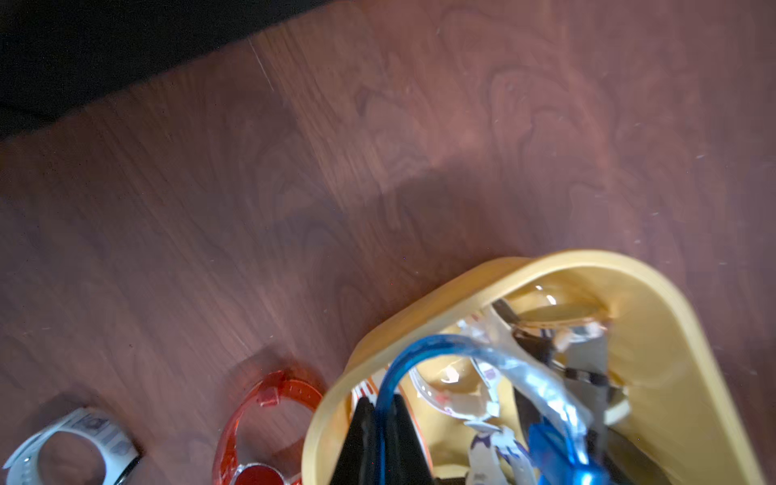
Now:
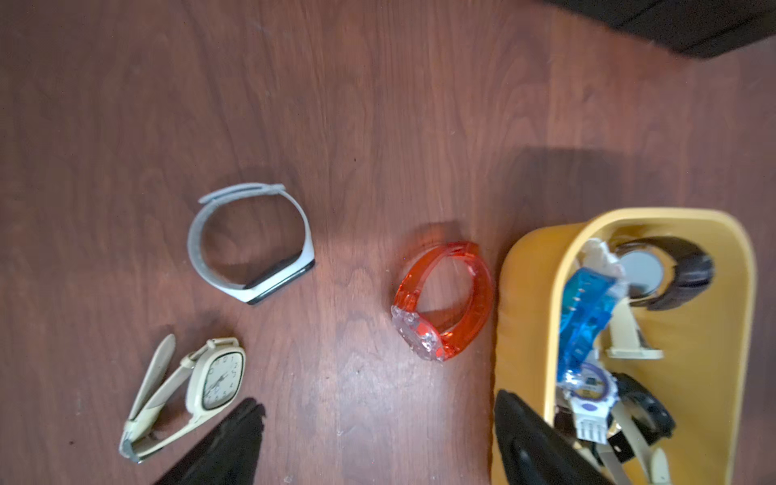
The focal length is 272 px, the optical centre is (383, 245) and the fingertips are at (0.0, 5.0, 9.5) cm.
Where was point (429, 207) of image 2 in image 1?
[228, 348]
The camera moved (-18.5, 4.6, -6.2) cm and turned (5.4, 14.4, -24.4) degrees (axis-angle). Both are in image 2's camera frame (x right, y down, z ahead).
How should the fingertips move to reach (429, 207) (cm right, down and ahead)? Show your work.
In image 1: (228, 348)
Lens distortion: small
Corrected for the turn = (228, 348) rotated by (-5.4, -14.4, 24.4) degrees = (67, 294)
Parallax in x = 67 - 429 = -362 px
Pixels from centre = 67 - 383 = -316 px
Depth = (focal length * move right - pixels from centre * move ahead) / parallax = (272 * (-18.5) - (-316) * (-6.2)) / (-362) = (-5032 - 1959.2) / (-362) = -6991.2 / (-362) = 19.3 cm
Right of the camera = (x - centre x) * depth / focal length = (429 - 383) * 19.3 / 272 = 3.3 cm
Down from the camera = (y - centre y) * depth / focal length = (207 - 245) * 19.3 / 272 = -2.7 cm
Offset = (right, down, depth) - fingertips = (3.3, -2.7, 19.3) - (0.0, 5.0, 9.5) = (3.3, -7.7, 9.8) cm
Between the fingers? no
